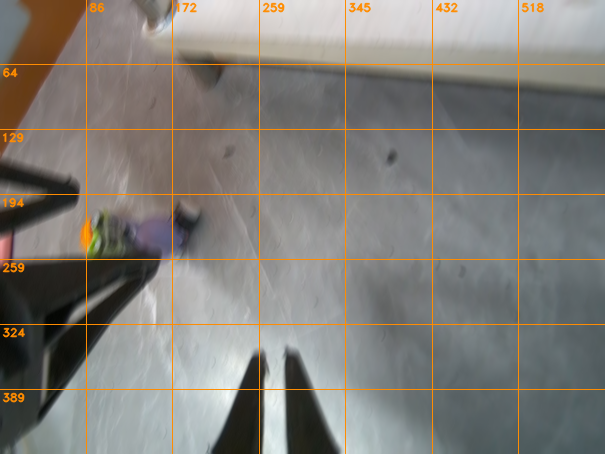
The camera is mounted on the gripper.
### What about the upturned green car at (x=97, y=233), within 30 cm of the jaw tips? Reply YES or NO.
YES

